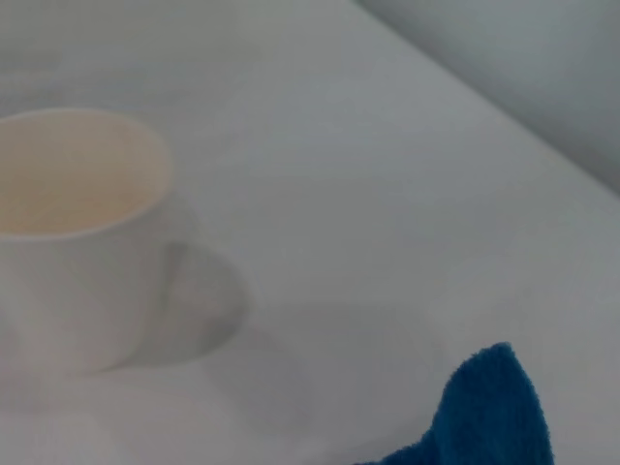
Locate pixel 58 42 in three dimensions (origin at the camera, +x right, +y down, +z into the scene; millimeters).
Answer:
(-188, -140, 432)

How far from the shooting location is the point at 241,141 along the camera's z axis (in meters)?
0.369

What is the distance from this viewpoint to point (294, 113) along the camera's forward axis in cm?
39.5

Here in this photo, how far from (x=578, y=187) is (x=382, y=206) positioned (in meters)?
0.131

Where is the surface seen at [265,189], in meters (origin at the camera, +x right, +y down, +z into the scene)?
(-0.029, -0.026, 0.340)

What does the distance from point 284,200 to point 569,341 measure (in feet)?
0.544

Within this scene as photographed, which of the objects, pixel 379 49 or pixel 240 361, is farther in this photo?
pixel 379 49

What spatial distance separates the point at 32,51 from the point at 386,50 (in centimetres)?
26.0

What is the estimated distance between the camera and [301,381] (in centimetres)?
25.9

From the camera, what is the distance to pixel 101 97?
38.8 centimetres

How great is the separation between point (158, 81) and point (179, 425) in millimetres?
254

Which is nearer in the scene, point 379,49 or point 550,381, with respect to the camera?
point 550,381

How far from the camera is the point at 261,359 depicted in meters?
0.263

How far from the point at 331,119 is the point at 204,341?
0.189 meters

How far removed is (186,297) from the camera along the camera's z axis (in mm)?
282

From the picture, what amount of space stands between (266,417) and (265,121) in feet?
0.676

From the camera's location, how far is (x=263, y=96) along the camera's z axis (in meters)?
0.405

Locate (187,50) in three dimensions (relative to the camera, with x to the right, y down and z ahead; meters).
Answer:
(-0.095, -0.135, 0.436)

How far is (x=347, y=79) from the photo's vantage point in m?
0.429

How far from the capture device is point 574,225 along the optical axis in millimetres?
346

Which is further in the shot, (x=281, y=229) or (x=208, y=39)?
(x=208, y=39)
